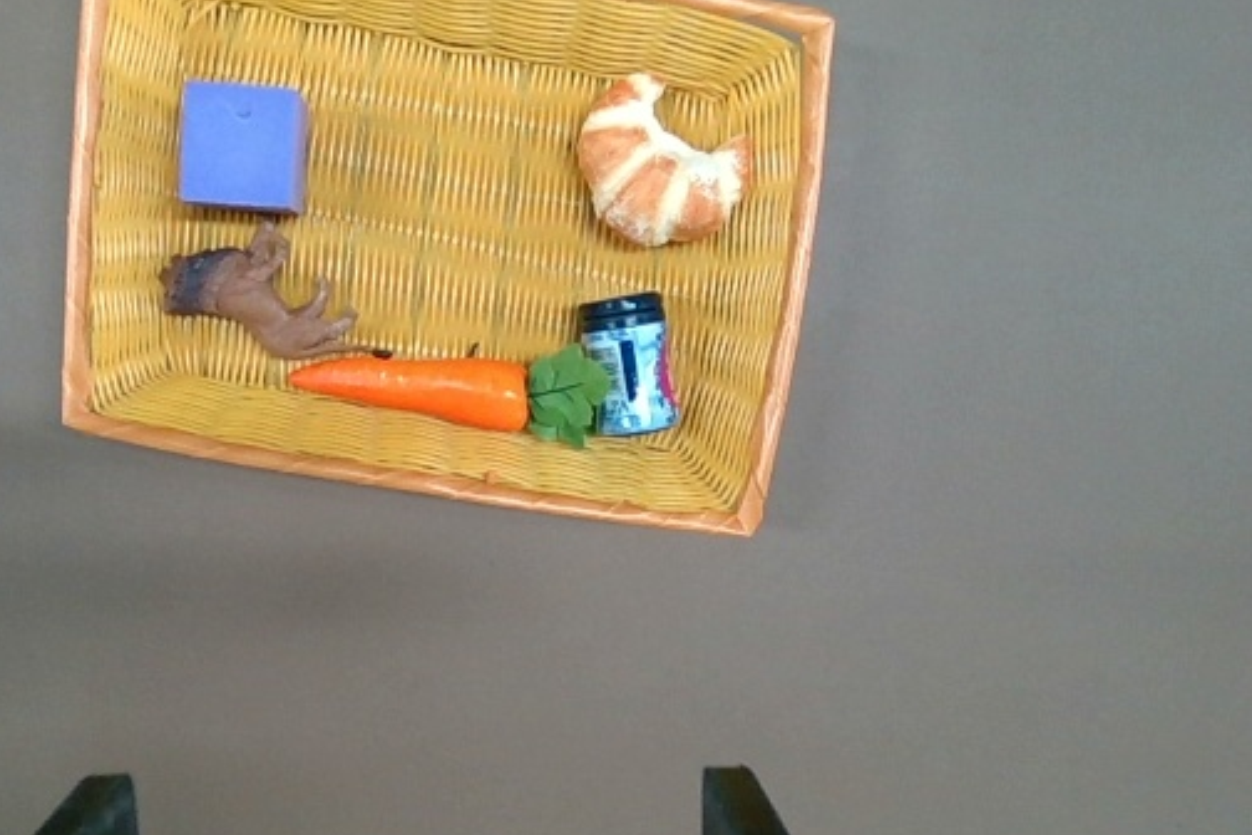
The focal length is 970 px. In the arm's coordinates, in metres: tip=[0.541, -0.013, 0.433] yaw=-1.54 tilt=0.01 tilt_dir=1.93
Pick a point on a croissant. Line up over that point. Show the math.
Croissant: pixel (662, 192)
Where the gripper would land: (467, 459)
Offset right in the picture ≈ 0.109 m
Offset up in the picture ≈ 0.147 m
Picture right, in the arm's axes = (cos(yaw), sin(yaw)) = (cos(-1.54), sin(-1.54)) = (0.031, -1.000)
Picture up, in the arm's axes = (-sin(yaw), cos(yaw)) = (1.000, 0.031)
Move = offset right × picture right + offset up × picture up = 0.109 × (0.031, -1.000) + 0.147 × (1.000, 0.031) = (0.150, -0.104) m
Target = tip + move = (0.541, -0.013) + (0.150, -0.104) = (0.691, -0.117) m
Distance to move = √(0.150² + (-0.104)²) = 0.183 m
Lined up to begin with (within 0.02 m)? 0.183 ≥ 0.02, so no
